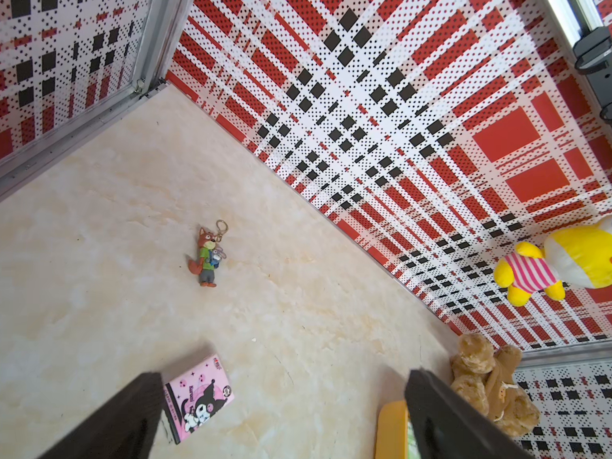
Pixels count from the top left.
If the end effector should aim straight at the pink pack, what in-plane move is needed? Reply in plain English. Lining the jaws up with the pink pack requires a translation of 9.1 centimeters to the left and 18.6 centimeters down.
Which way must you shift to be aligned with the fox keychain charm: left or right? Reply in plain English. From the hand's current position, the fox keychain charm is to the left.
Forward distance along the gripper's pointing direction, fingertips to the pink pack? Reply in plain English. Ignoring sideways offset, the pink pack is ahead of the fingertips along the approach axis by 12.2 centimeters.
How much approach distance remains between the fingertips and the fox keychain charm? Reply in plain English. Along where the gripper points, the separation between its tips and the fox keychain charm is 24.6 centimeters.
